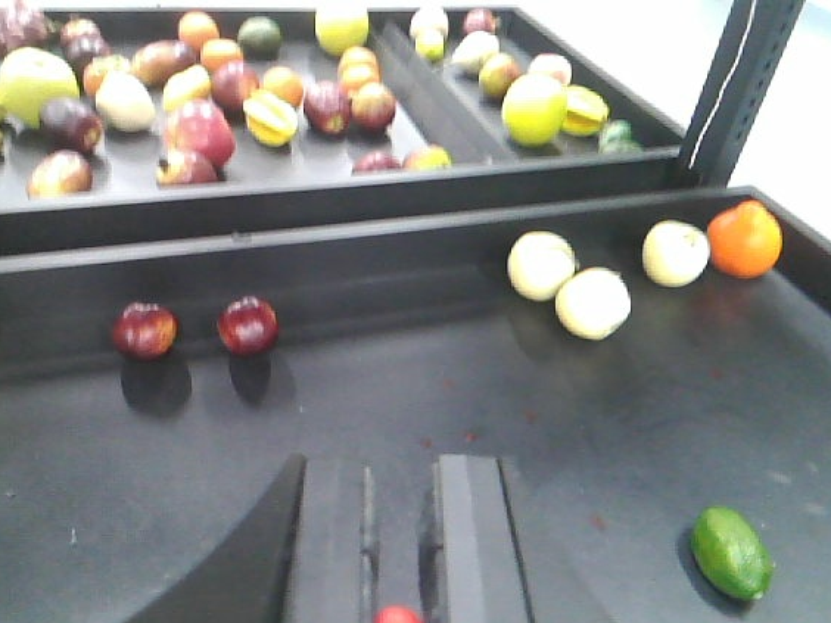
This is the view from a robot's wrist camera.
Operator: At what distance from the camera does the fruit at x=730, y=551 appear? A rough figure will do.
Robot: 61cm.
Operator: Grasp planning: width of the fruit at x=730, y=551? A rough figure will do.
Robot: 6cm.
